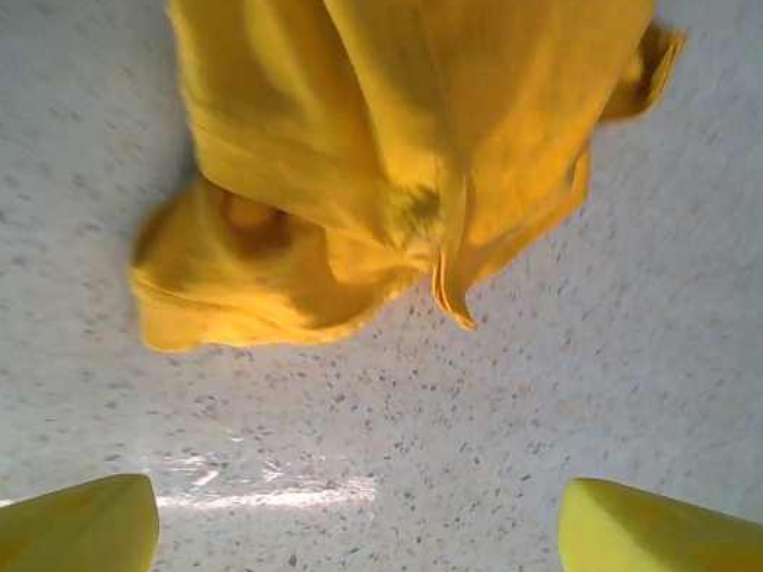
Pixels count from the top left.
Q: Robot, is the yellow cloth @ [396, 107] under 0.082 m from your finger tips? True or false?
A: False.
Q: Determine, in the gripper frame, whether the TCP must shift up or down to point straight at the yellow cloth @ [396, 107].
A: Up.
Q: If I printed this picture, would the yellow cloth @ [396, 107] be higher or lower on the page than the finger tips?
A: Higher.
